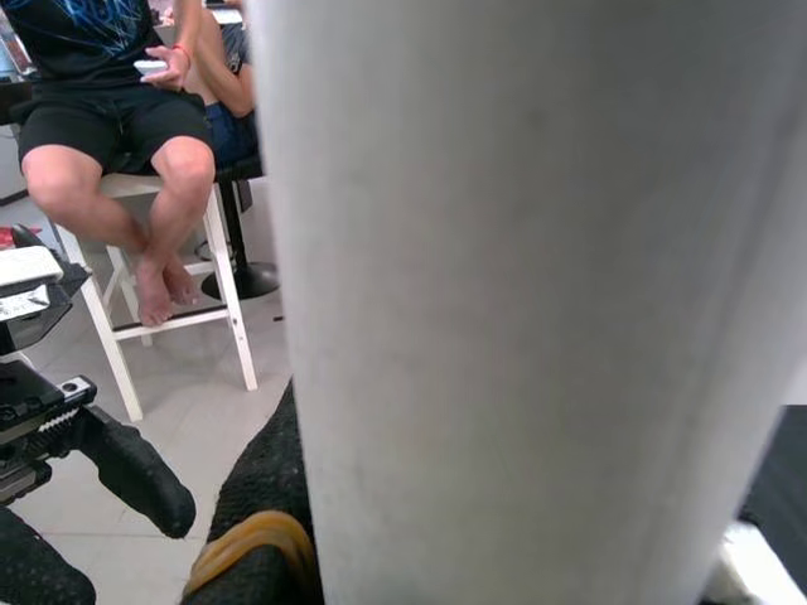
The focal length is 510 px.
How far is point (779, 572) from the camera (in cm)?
6.4
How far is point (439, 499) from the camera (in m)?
0.061
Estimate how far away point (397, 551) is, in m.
0.066
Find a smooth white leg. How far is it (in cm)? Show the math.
Position in the image: (220, 252)
Edges: (209, 200), (248, 390)
Span in pixels = sqrt((248 - 209)**2 + (390 - 200)**2) = 194 px
Actual span ~ 45.5 cm
Depth = focal length * actual span / span in pixels = 510 * 45.5 / 194 = 119.6 cm
